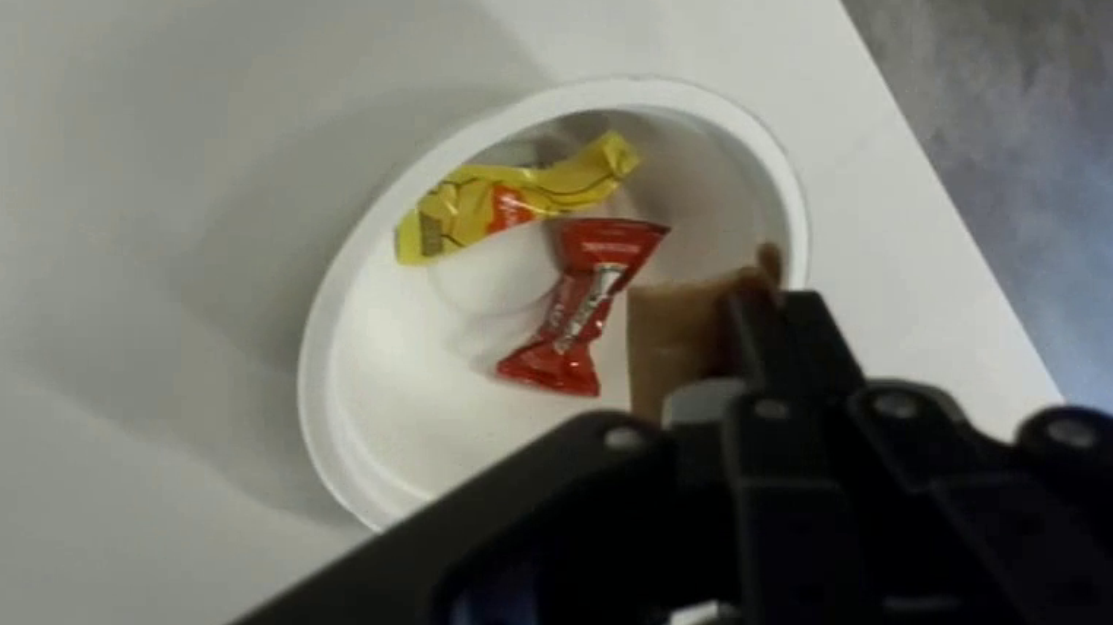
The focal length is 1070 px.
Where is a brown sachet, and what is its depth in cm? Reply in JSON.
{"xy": [678, 349], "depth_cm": 16.9}
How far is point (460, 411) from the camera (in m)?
0.341
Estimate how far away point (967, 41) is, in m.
1.647
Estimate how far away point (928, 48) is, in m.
1.618
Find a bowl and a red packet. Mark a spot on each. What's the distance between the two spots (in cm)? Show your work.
Bowl: at (412, 419), depth ≈ 32.9 cm
Red packet: at (608, 247), depth ≈ 33.4 cm
Offset across the image ≈ 8.0 cm
Depth offset = 33.4 − 32.9 = 0.5 cm
Straight-line distance = √(offset across the image² + depth offset²) = √(8.0² + 0.5²) = 8.0 cm
